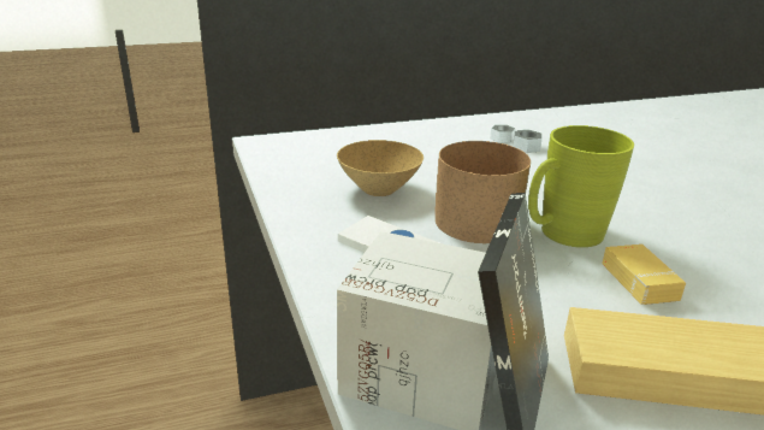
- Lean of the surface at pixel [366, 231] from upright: 90 degrees
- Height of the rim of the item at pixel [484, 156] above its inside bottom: 7.2 centimeters
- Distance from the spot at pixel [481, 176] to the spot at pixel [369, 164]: 20.5 centimeters
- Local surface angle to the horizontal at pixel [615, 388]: 90 degrees
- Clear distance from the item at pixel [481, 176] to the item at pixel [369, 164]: 3.5 centimeters
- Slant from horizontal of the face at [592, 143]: 88 degrees
